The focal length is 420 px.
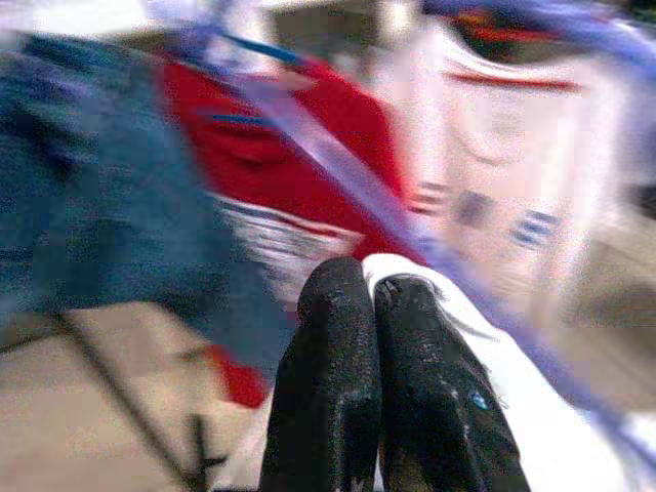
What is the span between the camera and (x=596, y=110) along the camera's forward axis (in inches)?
17.49

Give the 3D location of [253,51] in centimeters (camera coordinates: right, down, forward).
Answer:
(-6.4, -16.3, 34.6)

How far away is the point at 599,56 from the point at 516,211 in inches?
7.31

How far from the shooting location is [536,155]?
484 millimetres

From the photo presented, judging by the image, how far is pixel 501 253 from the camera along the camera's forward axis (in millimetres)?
567

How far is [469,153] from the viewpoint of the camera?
512 mm

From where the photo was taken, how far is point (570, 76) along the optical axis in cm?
43.9

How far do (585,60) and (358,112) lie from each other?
277mm

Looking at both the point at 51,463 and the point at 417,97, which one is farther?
the point at 51,463

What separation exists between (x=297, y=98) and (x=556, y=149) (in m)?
0.314

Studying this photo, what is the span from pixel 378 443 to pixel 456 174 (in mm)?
506

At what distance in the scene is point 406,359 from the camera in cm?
6.5

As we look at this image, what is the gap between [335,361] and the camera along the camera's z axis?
6.2cm

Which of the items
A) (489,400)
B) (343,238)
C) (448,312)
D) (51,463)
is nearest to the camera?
(489,400)

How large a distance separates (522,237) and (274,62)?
381mm

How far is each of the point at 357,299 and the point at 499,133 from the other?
48.1cm

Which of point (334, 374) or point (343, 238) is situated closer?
point (334, 374)

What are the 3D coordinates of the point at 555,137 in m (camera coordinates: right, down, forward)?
(0.257, -0.124, 0.470)

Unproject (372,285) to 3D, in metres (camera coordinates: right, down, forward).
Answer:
(0.009, 0.008, 0.088)

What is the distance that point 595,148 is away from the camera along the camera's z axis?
46.3cm

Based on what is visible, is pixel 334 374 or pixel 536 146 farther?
pixel 536 146

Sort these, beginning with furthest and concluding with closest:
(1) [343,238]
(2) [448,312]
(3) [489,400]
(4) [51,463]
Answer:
1. (4) [51,463]
2. (1) [343,238]
3. (2) [448,312]
4. (3) [489,400]

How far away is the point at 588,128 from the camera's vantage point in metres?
0.455
